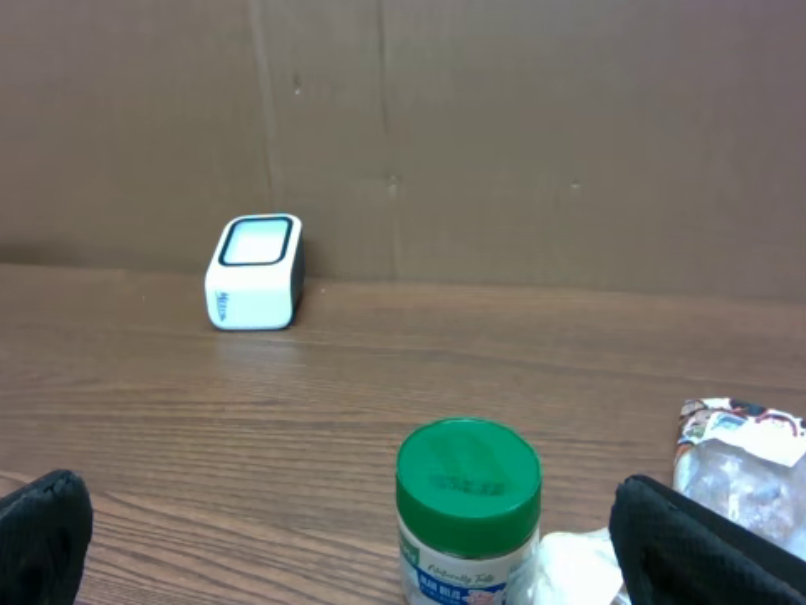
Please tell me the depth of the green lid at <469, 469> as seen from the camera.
approximately 241 millimetres
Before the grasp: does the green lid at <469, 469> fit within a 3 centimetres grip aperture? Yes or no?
no
